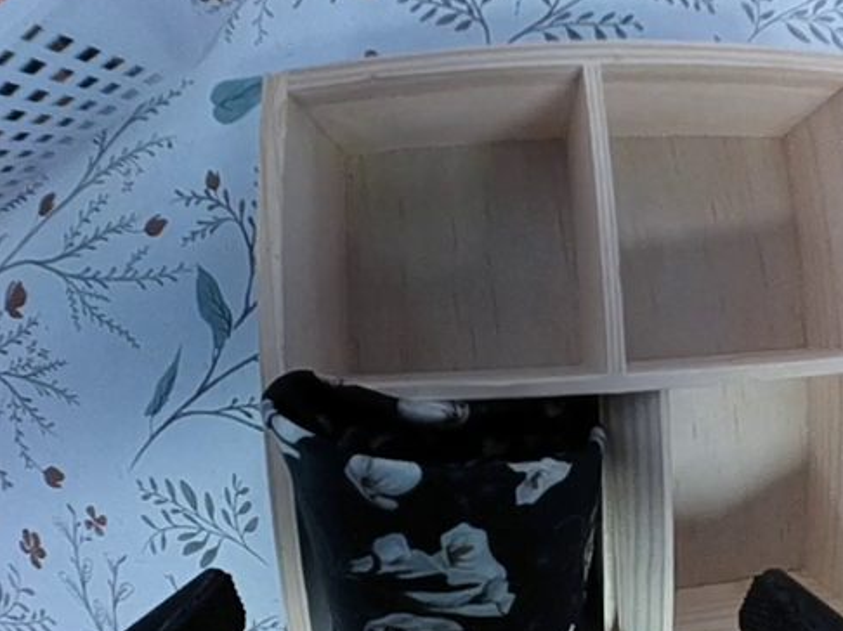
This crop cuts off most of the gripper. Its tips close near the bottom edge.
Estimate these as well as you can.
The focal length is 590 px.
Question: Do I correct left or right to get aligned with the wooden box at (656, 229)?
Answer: Right

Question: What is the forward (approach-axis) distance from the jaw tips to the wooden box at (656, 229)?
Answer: 11.1 cm

